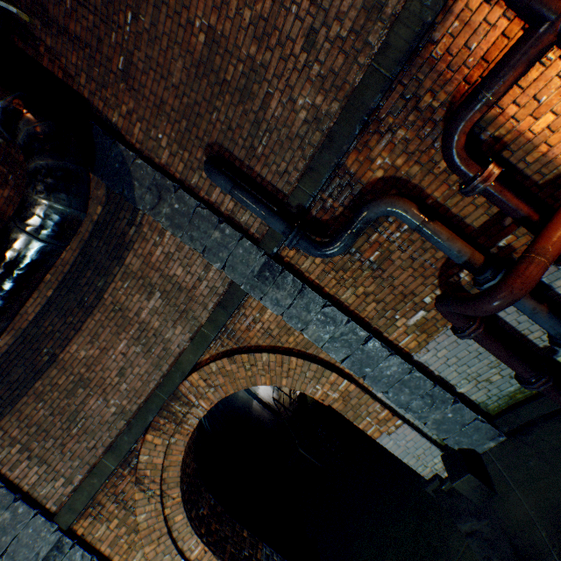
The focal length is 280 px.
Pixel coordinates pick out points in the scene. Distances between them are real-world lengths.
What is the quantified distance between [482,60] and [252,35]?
2254 millimetres

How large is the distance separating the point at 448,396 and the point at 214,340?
365 cm

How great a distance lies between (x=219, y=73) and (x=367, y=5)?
1.73 metres

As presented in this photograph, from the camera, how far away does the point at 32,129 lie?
320 cm

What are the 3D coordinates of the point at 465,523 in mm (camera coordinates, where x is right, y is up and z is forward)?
(2602, -3415, 3938)

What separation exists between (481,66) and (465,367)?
3.56 metres

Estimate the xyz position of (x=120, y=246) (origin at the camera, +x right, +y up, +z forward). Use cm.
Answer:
(-267, 56, 469)

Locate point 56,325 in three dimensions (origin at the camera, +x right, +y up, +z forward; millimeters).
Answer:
(-3911, -788, 4898)

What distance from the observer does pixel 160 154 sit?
4.09 m

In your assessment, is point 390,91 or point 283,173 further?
point 283,173

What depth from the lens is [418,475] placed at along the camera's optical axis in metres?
4.91

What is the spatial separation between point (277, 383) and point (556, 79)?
15.7ft

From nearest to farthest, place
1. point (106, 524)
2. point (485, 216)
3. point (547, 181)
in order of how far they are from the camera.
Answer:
point (547, 181) < point (485, 216) < point (106, 524)

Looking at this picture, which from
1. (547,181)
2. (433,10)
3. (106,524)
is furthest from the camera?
(106,524)

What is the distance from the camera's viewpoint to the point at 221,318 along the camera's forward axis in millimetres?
4543

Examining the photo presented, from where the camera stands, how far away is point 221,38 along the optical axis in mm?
3168

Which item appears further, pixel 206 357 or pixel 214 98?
pixel 206 357

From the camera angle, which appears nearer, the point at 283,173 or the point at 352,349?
the point at 283,173

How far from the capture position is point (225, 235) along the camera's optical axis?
4.05 m

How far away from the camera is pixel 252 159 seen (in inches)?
146

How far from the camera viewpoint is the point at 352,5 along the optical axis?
255cm

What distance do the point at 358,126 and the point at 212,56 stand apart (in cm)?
194

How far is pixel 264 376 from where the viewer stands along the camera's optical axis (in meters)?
4.75
